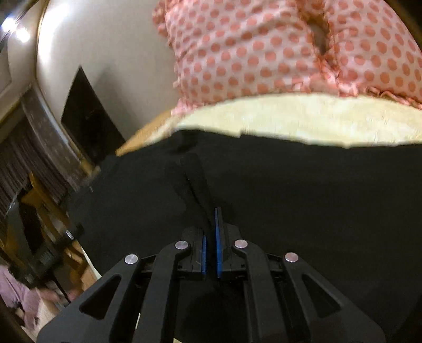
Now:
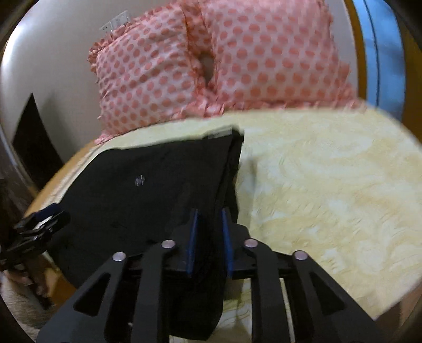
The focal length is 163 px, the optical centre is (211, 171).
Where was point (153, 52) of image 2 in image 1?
[255, 7]
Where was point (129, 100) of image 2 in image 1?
[226, 61]
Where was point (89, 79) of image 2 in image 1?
[156, 44]
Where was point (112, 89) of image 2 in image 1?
[197, 48]
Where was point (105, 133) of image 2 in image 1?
[185, 102]
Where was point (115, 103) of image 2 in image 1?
[204, 64]
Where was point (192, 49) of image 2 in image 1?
[301, 12]
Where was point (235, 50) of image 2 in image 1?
[361, 25]
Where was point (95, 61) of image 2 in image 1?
[163, 21]
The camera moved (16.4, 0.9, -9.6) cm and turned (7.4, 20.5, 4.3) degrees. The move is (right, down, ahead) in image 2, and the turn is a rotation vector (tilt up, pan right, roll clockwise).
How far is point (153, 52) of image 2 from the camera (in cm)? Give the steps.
Match in image 1: (255, 7)
Lens distortion: too large to triangulate
Estimated depth ≈ 38.2 cm
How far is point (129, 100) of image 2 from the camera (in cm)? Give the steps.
Match in image 1: (226, 61)
Lens distortion: too large to triangulate
Estimated depth ≈ 45.6 cm
